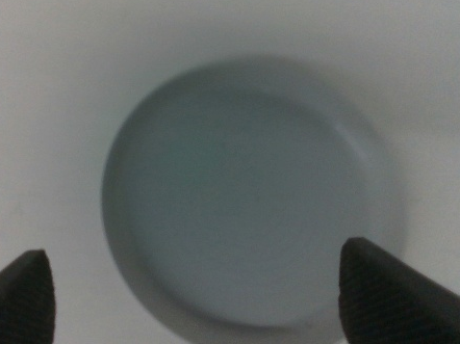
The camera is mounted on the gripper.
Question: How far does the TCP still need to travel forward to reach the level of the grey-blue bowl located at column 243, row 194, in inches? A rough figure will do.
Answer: 7 inches.

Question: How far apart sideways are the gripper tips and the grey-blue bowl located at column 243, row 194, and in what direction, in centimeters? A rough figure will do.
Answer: Right: 3 centimeters.

